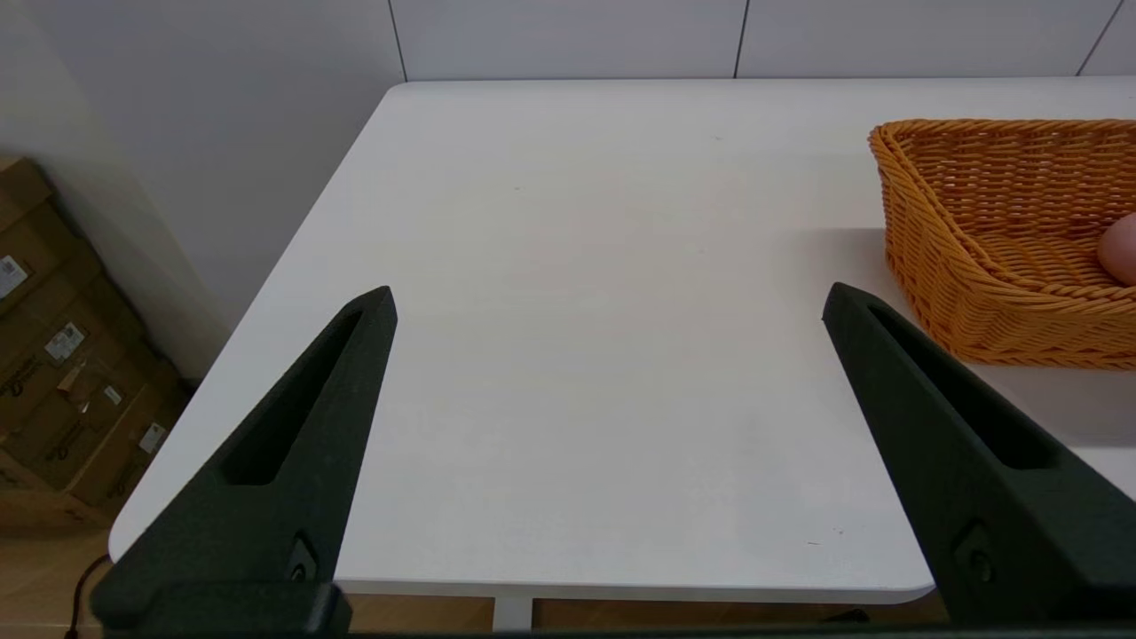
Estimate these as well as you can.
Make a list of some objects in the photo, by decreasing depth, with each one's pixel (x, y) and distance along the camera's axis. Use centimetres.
brown cardboard box: [105, 484]; 100.5 cm
brown cardboard box: [71, 337]; 91.8 cm
brown cardboard box: [38, 241]; 85.6 cm
brown cardboard box: [31, 317]; 85.2 cm
brown wicker basket: [994, 228]; 43.8 cm

